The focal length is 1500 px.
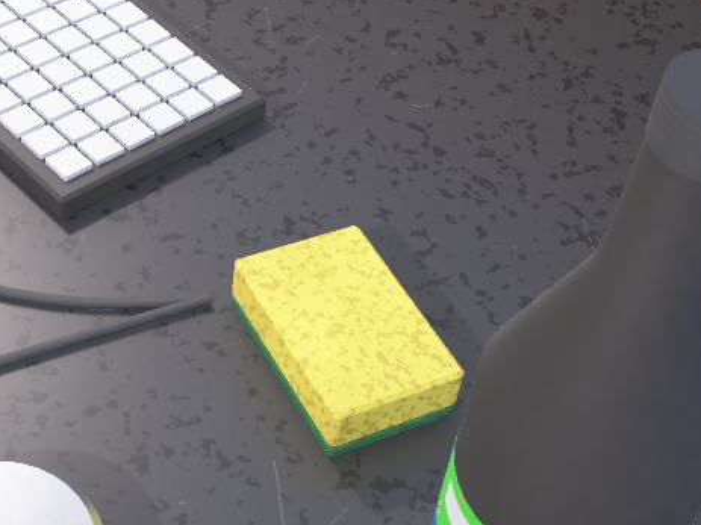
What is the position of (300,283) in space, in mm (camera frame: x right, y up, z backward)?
(-22, -9, -669)

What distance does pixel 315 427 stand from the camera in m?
0.643

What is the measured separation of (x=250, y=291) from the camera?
0.666 metres

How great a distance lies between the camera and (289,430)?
64.7cm

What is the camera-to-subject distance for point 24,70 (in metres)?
0.765

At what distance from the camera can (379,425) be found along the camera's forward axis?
2.098 ft

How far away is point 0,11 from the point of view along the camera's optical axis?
79.5 centimetres

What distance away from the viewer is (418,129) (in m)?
0.799

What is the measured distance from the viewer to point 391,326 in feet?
2.159

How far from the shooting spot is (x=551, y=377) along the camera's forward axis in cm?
40.5

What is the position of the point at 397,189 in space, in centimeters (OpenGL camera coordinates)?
(2.4, 3.7, -76.3)
